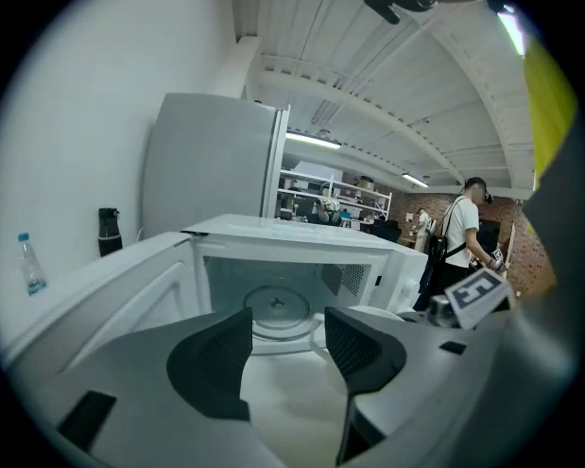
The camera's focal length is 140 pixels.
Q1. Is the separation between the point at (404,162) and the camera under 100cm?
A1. No

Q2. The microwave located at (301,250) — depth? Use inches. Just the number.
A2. 7.6

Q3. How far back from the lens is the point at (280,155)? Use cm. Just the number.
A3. 53.2

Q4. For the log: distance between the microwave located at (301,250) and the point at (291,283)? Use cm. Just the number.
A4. 29.7

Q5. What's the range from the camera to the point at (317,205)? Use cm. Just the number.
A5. 195.6

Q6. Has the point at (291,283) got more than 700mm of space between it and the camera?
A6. No

